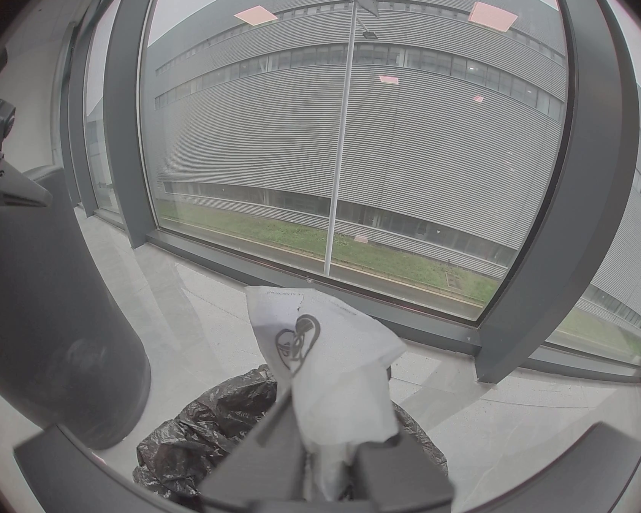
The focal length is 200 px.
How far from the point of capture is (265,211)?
0.56 meters

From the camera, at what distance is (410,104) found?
314 mm

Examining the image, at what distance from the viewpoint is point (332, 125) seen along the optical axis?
392mm

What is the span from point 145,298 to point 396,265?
0.77 meters

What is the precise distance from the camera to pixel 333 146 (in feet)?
1.36

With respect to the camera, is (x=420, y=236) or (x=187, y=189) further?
(x=187, y=189)

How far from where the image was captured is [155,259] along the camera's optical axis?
69.0 cm

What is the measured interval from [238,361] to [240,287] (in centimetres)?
25.7

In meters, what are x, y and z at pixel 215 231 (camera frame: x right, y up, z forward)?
(-0.391, 0.095, 0.687)

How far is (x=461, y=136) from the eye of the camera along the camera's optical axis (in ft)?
0.99

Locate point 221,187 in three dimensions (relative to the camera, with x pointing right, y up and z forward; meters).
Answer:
(-0.319, 0.226, 0.584)

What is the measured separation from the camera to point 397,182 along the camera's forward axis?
0.40m

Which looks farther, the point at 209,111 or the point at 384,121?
the point at 209,111

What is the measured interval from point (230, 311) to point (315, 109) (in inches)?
21.58

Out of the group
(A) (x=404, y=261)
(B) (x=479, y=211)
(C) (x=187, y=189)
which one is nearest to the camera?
(B) (x=479, y=211)

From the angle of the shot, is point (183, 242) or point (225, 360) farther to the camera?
point (183, 242)

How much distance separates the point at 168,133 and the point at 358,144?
71.9cm

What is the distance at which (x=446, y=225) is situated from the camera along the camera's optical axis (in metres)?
0.39

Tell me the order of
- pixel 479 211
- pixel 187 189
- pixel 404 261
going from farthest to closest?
1. pixel 187 189
2. pixel 404 261
3. pixel 479 211

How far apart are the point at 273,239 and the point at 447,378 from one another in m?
0.60

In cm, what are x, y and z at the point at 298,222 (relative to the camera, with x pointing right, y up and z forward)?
(-6.0, 9.4, 53.5)

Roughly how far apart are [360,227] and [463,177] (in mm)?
257

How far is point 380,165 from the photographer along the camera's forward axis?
1.290ft
